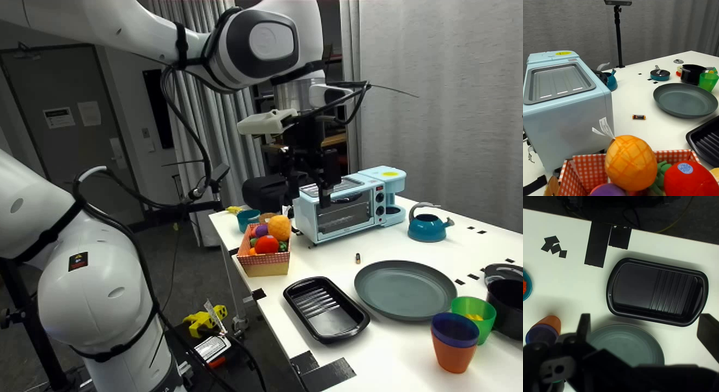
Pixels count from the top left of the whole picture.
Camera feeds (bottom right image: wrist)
Prompt: distance from camera to the blue dish at 529,285?
Options: 524 mm | 300 mm
Response: 524 mm

Prompt: Could you tell me whether the ribbed black tray at 657,292 would fit into a gap 370 mm wide?
Options: Yes | No
Response: Yes

Prompt: What is the true length of the ribbed black tray at 657,292, not its size in pixels?
Options: 527 mm | 64 mm | 261 mm | 129 mm
Response: 261 mm

